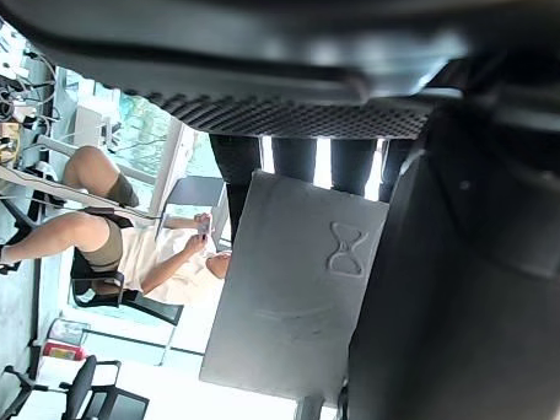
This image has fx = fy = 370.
what depth is pixel (349, 122) at
78 mm.
Of pixel (221, 109) and the cup near (300, 291), which lies nearer to the camera?
Pixel (221, 109).
Quick one: depth of pixel (268, 26)?
48 mm.
Of pixel (219, 98) and pixel (265, 333), which one is farther from the camera?
Pixel (265, 333).
Could you estimate how far pixel (316, 214) is from the camera?
106 mm.
How much distance lies between the cup near (300, 291) and pixel (268, 26), point to point?
70 mm.
